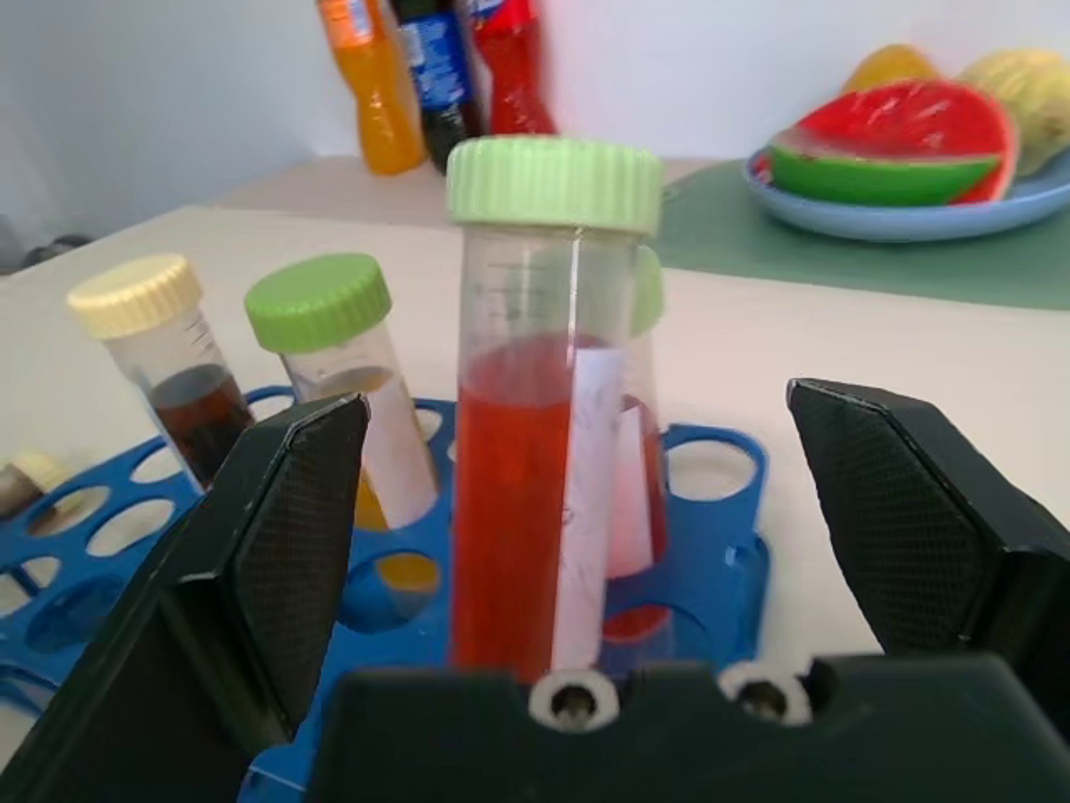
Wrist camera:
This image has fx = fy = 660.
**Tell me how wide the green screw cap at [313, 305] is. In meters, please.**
Side to side, the width of the green screw cap at [313, 305] is about 0.03 meters.

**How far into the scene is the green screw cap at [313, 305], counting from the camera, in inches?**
The green screw cap at [313, 305] has a depth from the camera of 6 inches.

